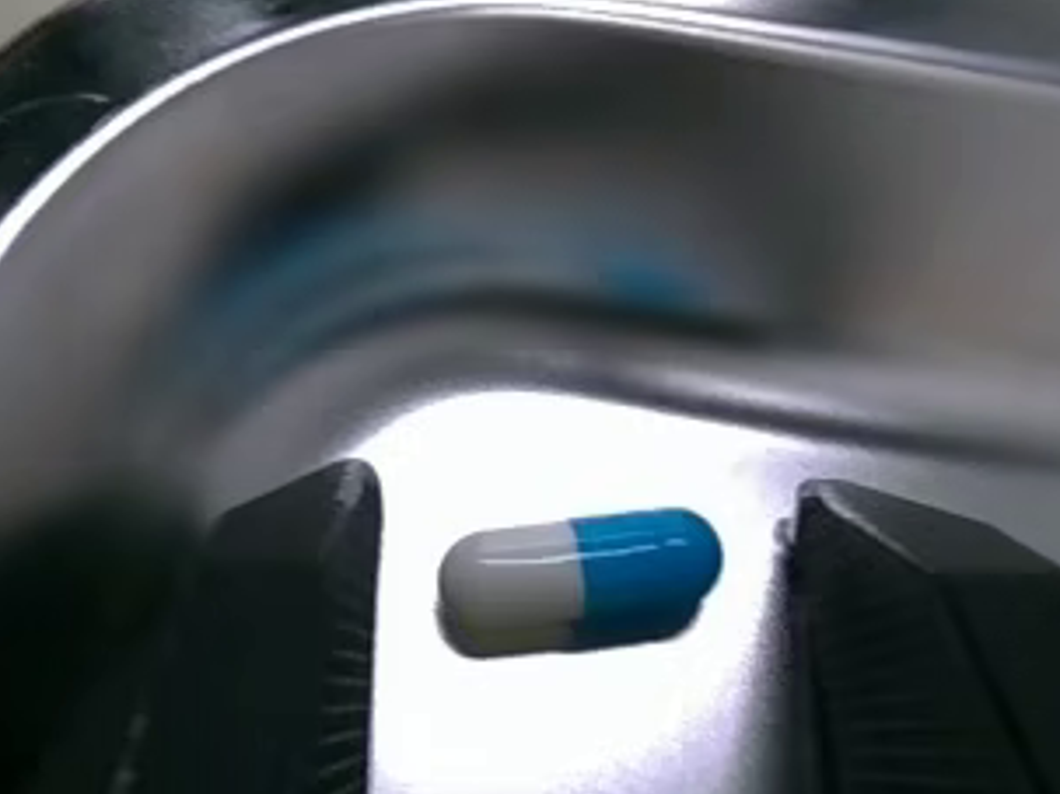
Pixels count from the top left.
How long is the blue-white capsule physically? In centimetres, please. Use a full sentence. The longest measurement of the blue-white capsule is around 2.1 centimeters.
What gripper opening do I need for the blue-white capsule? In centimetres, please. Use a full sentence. The width of the blue-white capsule is 1.0 centimeters.
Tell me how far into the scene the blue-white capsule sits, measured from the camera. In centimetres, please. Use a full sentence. The picture puts the blue-white capsule at a depth of 10.4 centimeters.
